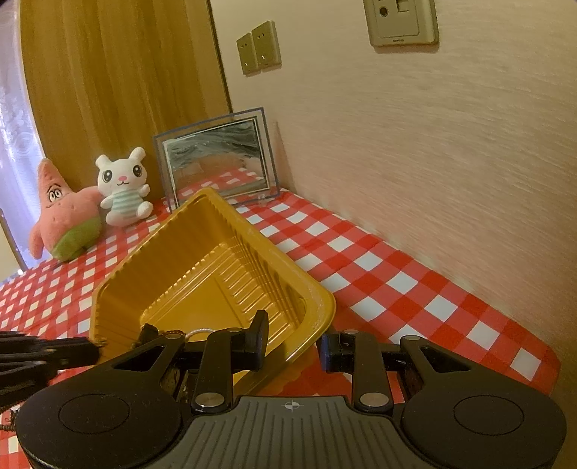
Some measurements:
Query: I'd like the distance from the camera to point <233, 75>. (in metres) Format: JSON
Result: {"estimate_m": 0.604}
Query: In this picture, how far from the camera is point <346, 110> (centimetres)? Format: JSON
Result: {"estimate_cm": 34.0}
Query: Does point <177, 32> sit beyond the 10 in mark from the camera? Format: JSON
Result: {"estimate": true}
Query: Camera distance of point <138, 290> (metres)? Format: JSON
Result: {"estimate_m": 0.324}
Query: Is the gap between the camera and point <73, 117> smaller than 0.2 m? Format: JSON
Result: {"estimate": false}
